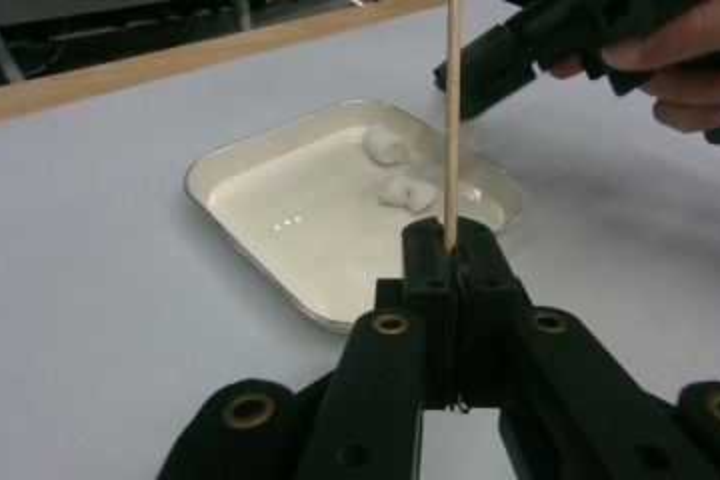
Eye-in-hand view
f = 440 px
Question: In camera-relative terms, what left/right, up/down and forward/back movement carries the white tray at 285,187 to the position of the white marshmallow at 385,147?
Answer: 5.9 cm right, then 2.8 cm up, then 1.7 cm forward

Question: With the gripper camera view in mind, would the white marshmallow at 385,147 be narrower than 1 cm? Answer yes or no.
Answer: No

